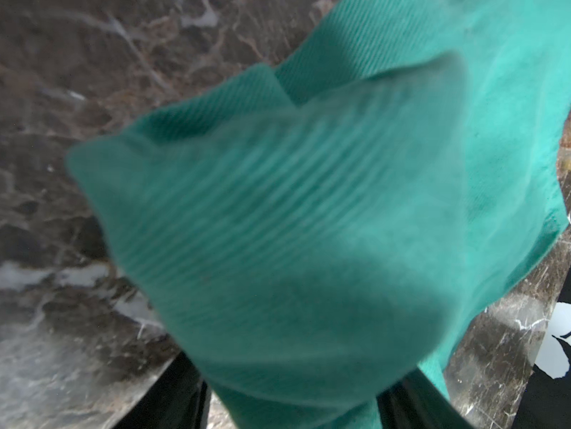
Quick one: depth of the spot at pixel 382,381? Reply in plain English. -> The depth is 8.2cm.
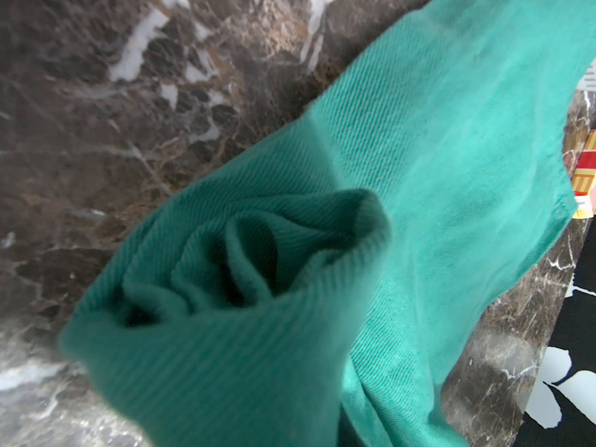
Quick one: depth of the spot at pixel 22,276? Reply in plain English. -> The depth is 6.8cm.
